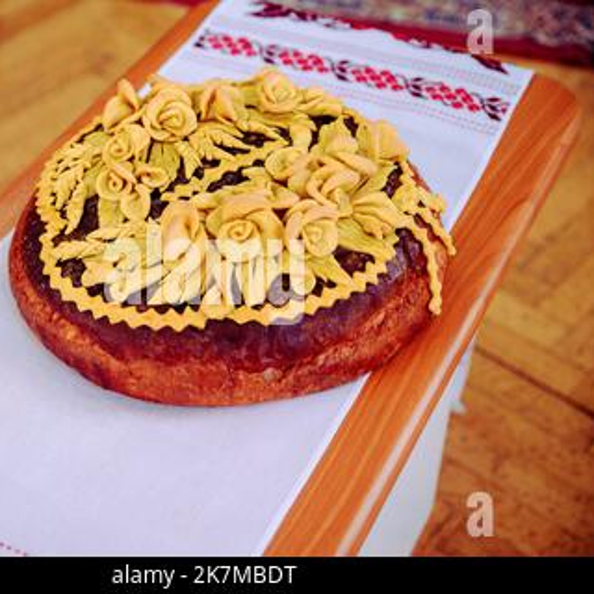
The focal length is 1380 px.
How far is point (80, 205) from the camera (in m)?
1.03
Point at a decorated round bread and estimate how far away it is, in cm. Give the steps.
Pixel: (229, 244)
Endpoints: (10, 258), (448, 236)
Span in the image = √((448 - 10)² + (258 - 236)²) = 439 px
Real span ≈ 31.5 cm
Distance = focal length · real span / span in the image = 1380 · 31.5 / 439 = 99.0 cm
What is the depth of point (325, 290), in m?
0.96
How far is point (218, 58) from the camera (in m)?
1.29
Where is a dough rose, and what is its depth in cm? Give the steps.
Pixel: (245, 227)
Endpoints: (206, 223), (283, 231)
Span in the image = √((283 - 206)² + (231 - 223)²) = 77 px
Real span ≈ 5.3 cm
Distance = focal length · real span / span in the image = 1380 · 5.3 / 77 = 95.0 cm
